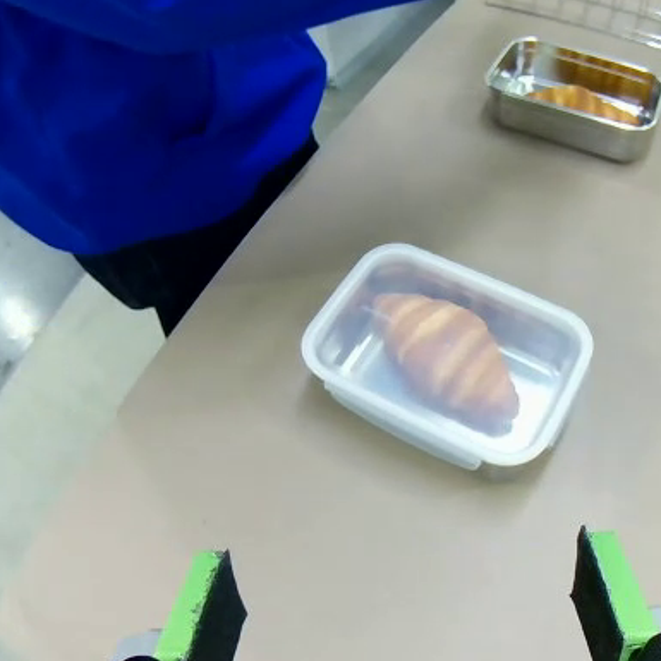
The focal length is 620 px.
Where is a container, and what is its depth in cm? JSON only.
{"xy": [375, 354], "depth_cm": 50.7}
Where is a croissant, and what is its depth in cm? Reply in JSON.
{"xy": [447, 354], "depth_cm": 45.8}
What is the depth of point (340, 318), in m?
0.483
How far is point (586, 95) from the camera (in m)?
0.603
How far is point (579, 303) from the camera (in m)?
0.519
